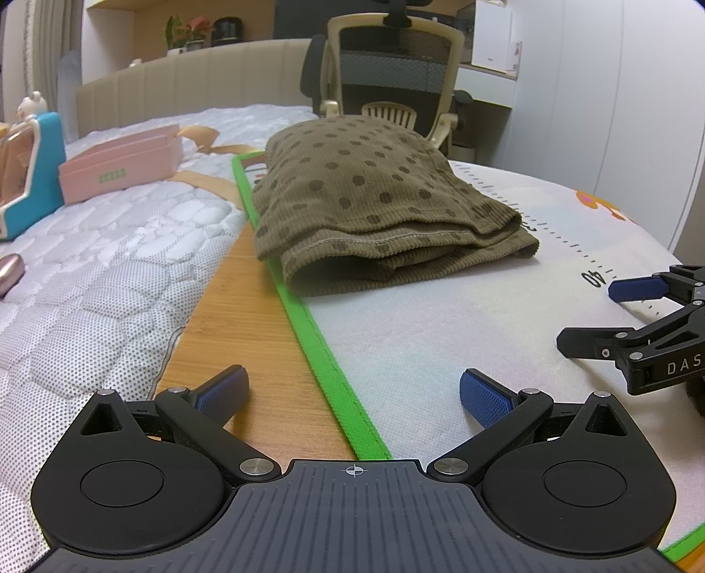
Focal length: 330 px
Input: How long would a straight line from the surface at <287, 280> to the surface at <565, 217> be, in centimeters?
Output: 36.4cm.
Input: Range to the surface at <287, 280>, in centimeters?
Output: 19.1cm.
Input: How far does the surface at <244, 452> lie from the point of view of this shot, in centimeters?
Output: 6.6cm.
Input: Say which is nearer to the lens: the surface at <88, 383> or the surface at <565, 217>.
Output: The surface at <88, 383>.
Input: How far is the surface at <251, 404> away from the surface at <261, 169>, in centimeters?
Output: 31.9cm.
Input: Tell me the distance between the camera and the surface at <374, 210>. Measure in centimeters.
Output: 22.7cm.
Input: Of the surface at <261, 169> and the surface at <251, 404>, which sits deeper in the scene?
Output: The surface at <261, 169>.
